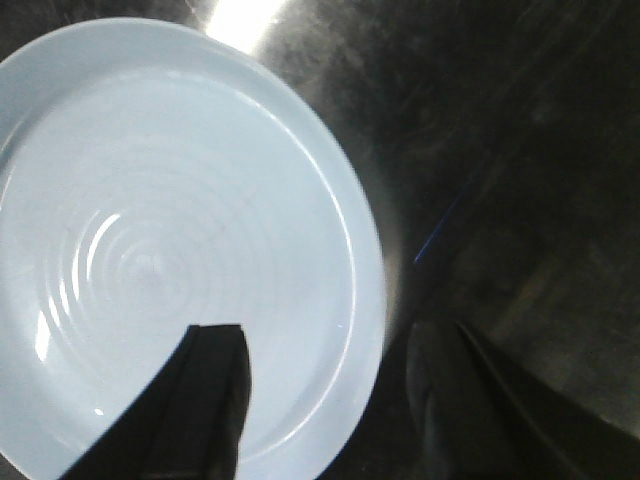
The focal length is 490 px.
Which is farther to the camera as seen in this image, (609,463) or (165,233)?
(165,233)

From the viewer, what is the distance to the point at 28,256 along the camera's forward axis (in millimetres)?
210

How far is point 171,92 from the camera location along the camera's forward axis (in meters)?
0.189

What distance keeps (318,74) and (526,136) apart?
77 mm

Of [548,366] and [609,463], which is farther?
[548,366]

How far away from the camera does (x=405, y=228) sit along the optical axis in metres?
0.177

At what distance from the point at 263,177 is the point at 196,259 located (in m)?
0.042

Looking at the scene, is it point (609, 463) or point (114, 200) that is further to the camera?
point (114, 200)

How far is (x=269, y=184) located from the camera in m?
0.183

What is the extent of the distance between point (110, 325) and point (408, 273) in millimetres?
122

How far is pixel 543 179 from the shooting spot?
0.166 metres

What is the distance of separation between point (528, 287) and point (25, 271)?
200 millimetres

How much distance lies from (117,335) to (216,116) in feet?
0.320

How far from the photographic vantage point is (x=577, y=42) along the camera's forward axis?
0.533ft

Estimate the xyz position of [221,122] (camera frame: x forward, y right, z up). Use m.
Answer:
(0.186, -0.037, 0.038)

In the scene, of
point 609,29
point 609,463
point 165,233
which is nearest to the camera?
point 609,463

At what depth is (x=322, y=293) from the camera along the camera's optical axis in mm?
180

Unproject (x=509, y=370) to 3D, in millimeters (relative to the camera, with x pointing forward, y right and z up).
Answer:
(87, 33, -26)

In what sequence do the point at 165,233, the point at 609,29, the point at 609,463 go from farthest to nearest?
the point at 165,233
the point at 609,29
the point at 609,463

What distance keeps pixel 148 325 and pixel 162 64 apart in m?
0.101

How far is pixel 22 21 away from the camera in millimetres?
220

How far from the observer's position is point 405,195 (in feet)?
0.579

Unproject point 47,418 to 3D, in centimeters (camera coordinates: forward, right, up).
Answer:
(20.9, -11.4, -8.2)
